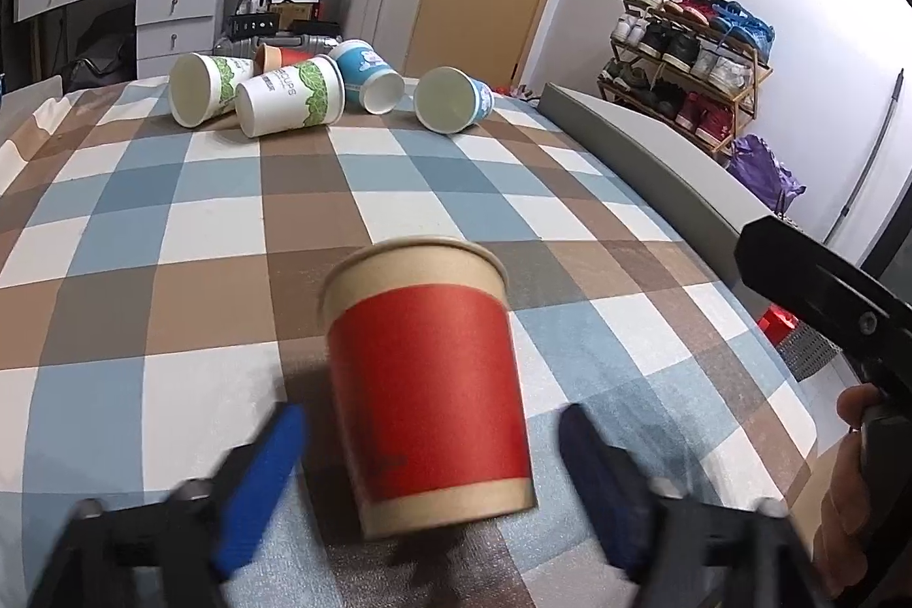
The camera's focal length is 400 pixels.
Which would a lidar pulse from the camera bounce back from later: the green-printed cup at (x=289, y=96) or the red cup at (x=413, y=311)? The green-printed cup.
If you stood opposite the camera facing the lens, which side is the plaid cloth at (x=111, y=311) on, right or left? Right.
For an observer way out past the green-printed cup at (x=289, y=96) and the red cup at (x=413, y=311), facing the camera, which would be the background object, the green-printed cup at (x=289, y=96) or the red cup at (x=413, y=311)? The red cup.
